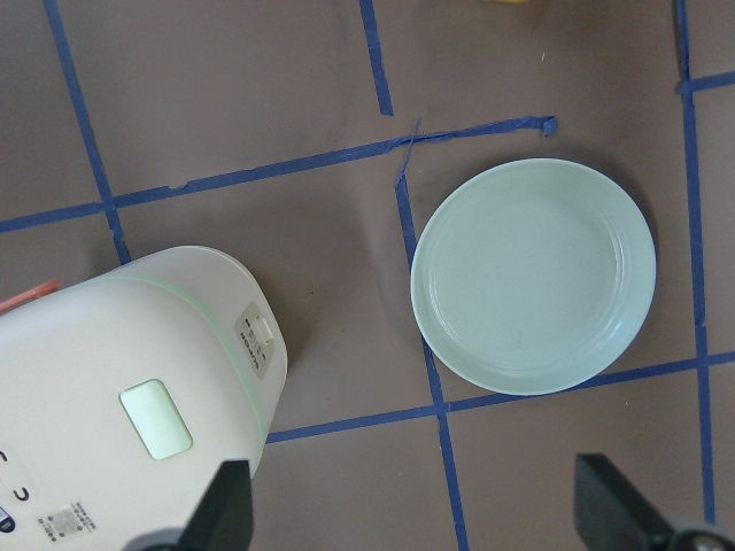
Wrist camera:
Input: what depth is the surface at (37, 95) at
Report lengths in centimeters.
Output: About 43 centimeters
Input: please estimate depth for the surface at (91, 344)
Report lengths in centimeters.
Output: About 28 centimeters
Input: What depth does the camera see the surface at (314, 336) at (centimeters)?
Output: About 47 centimeters
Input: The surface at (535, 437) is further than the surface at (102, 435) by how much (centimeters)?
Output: About 20 centimeters
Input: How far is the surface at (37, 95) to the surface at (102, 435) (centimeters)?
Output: About 30 centimeters
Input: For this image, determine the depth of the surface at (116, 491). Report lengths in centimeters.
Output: About 30 centimeters
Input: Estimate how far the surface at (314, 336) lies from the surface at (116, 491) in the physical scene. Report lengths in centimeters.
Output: About 21 centimeters
